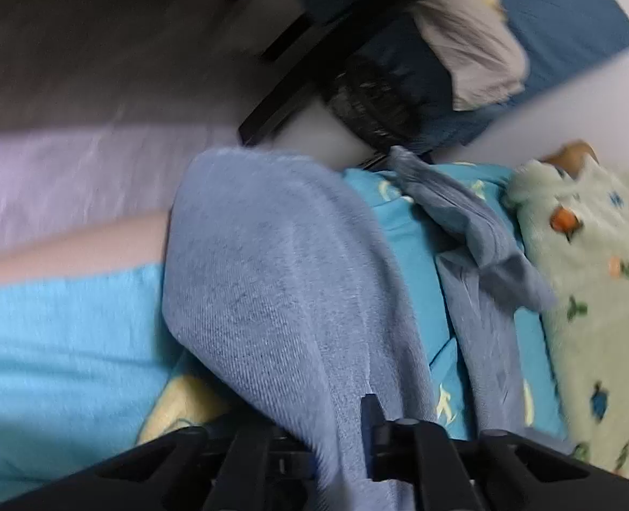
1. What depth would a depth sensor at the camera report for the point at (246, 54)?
It's roughly 95.5 cm from the lens.
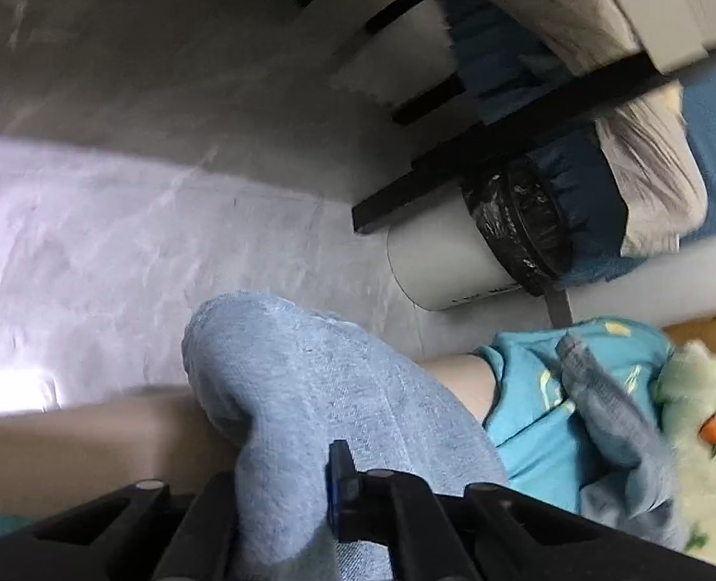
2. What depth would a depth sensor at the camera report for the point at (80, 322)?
It's roughly 45.1 cm from the lens.
